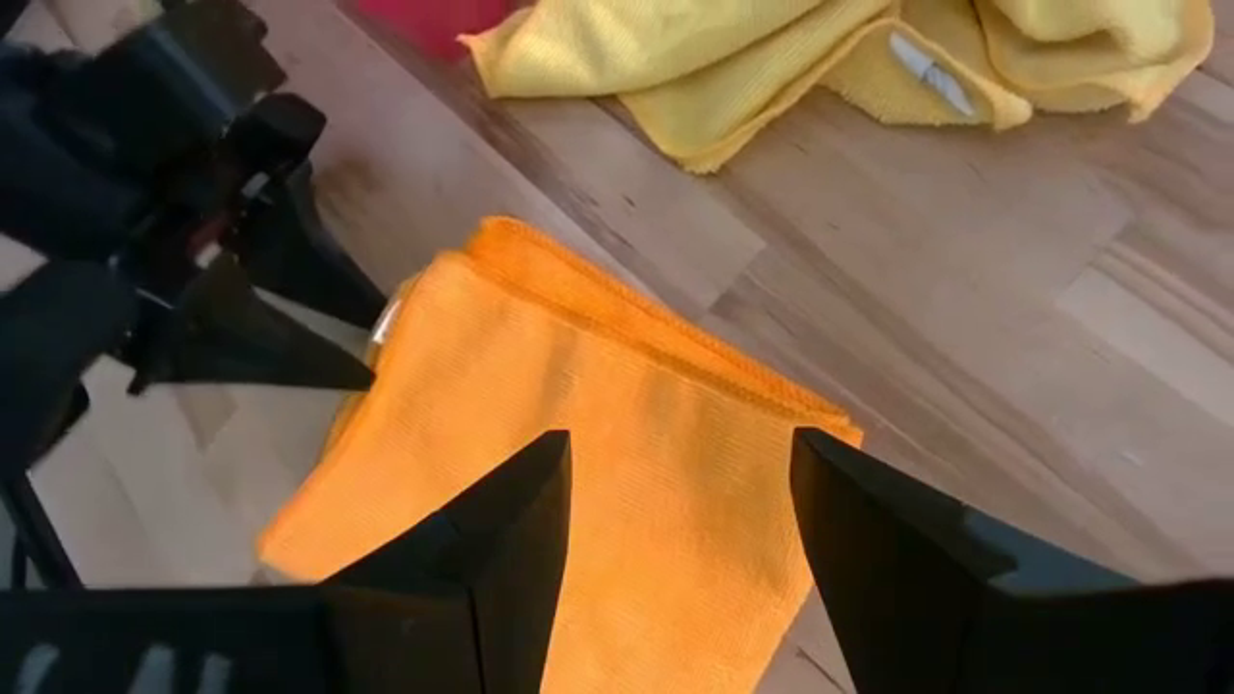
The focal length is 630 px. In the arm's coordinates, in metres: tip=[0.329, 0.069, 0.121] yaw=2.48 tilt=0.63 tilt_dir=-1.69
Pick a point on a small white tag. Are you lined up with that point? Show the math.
Small white tag: at (392, 309)
Spot straight below the gripper: (777, 456)
Gap right in the picture ≈ -0.148 m
Gap up in the picture ≈ 0.058 m
Picture right, in the arm's axes = (cos(yaw), sin(yaw)) = (cos(2.48), sin(2.48)) = (-0.789, 0.614)
Picture up, in the arm's axes = (-sin(yaw), cos(yaw)) = (-0.614, -0.789)
Move = gap right * picture right + gap up * picture up = -0.148 * (-0.789, 0.614) + 0.058 * (-0.614, -0.789) = (0.081, -0.137) m
Goal = tip + move = (0.329, 0.069) + (0.081, -0.137) = (0.410, -0.068) m
Length of the move = sqrt(0.081^2 + (-0.137)^2) = 0.159 m
Lined up (within 0.02 m)? 0.159 >= 0.02, so no
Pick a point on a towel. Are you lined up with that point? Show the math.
Towel: at (529, 347)
Spot straight below the gripper: (777, 456)
Gap right in the picture ≈ -0.092 m
Gap up in the picture ≈ 0.041 m
Picture right, in the arm's axes = (cos(yaw), sin(yaw)) = (cos(2.48), sin(2.48)) = (-0.789, 0.614)
Picture up, in the arm's axes = (-sin(yaw), cos(yaw)) = (-0.614, -0.789)
Move = gap right * picture right + gap up * picture up = -0.092 * (-0.789, 0.614) + 0.041 * (-0.614, -0.789) = (0.047, -0.089) m
Goal = tip + move = (0.329, 0.069) + (0.047, -0.089) = (0.376, -0.020) m
Length of the move = sqrt(0.047^2 + (-0.089)^2) = 0.101 m
Lined up (within 0.02 m)? 0.101 >= 0.02, so no
